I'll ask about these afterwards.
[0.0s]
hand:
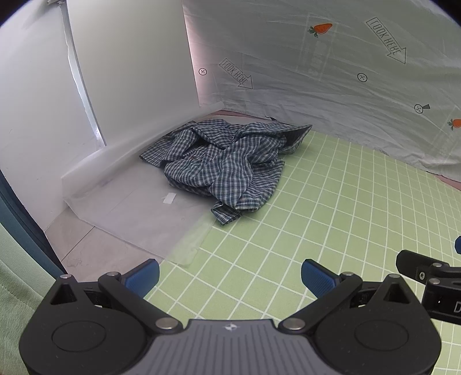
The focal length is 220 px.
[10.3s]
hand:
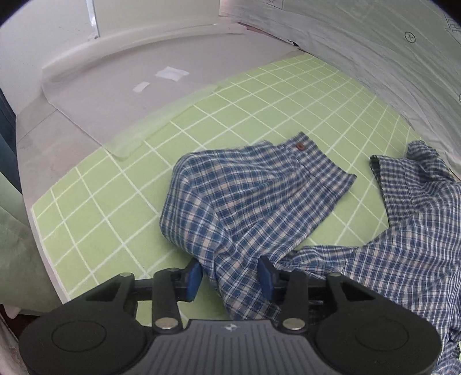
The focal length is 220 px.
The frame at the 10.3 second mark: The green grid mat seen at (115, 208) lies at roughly 0.208 m from the camera.
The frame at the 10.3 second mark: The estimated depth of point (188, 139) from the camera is 0.256 m.
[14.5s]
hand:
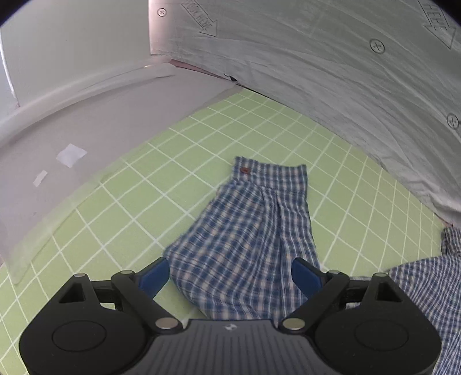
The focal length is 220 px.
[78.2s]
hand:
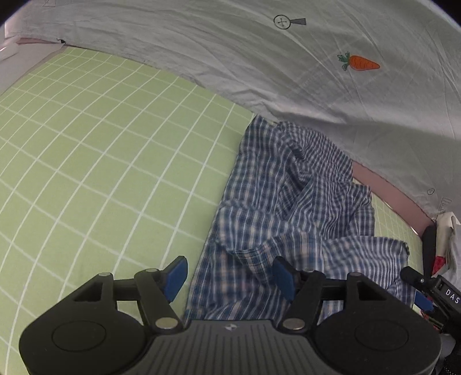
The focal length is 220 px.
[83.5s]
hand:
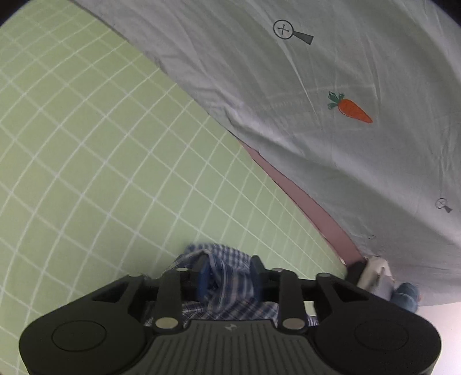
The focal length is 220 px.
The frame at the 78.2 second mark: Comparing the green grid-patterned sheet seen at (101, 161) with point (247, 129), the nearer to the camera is the green grid-patterned sheet seen at (101, 161).
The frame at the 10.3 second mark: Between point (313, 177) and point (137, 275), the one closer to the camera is point (137, 275).
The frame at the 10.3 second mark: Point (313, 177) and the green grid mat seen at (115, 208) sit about 0.214 m from each other.
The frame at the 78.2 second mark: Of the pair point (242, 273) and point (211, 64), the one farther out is point (211, 64).
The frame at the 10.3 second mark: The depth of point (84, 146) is 0.243 m.
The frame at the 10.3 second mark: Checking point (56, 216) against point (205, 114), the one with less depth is point (56, 216).
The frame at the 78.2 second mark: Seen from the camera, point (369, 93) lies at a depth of 0.290 m.
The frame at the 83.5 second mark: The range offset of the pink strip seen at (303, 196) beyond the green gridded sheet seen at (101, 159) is 0.247 m.
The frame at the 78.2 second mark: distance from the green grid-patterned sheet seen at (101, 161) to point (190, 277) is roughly 0.162 m
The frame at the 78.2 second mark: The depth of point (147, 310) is 0.064 m.
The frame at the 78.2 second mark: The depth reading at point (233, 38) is 0.296 m.
